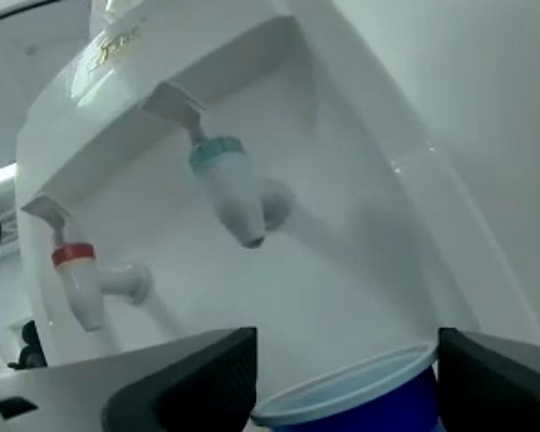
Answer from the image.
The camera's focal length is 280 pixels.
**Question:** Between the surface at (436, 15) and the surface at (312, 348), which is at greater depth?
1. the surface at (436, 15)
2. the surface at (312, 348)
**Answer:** 1.

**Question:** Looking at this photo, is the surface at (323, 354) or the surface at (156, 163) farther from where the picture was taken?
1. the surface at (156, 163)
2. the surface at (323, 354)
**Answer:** 1.

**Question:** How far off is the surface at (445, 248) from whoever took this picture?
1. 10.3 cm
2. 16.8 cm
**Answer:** 1.

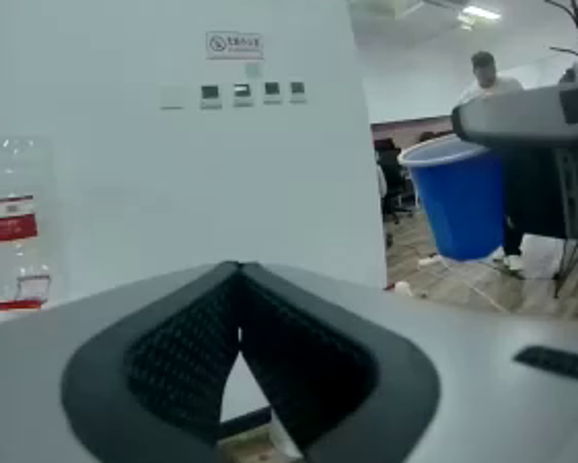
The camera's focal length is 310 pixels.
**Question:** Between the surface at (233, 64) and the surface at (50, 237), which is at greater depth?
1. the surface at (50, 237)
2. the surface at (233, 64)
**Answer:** 2.

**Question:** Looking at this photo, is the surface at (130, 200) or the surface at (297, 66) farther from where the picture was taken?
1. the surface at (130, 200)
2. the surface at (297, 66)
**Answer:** 2.

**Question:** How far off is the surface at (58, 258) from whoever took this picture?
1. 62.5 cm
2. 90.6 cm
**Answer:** 2.

